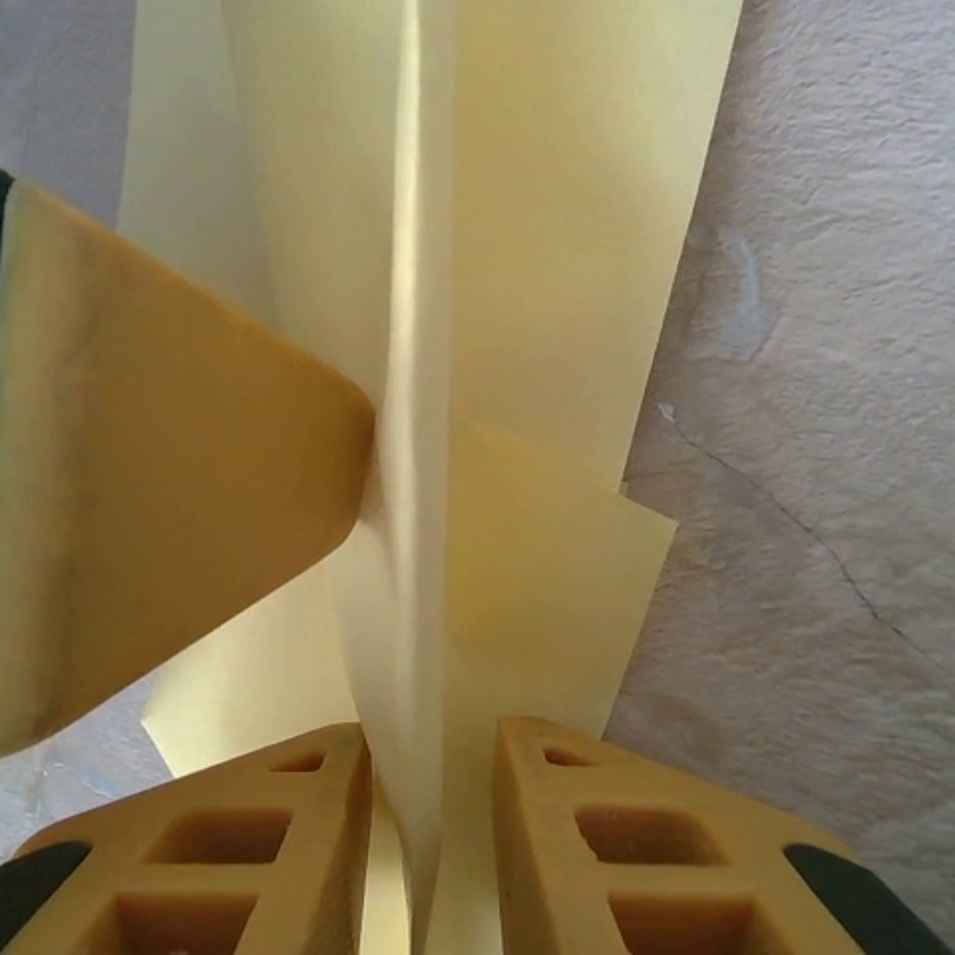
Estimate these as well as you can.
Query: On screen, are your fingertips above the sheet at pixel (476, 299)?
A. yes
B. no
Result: B
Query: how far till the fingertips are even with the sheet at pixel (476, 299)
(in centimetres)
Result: 2.2 centimetres.
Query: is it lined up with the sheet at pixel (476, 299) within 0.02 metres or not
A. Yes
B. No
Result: B
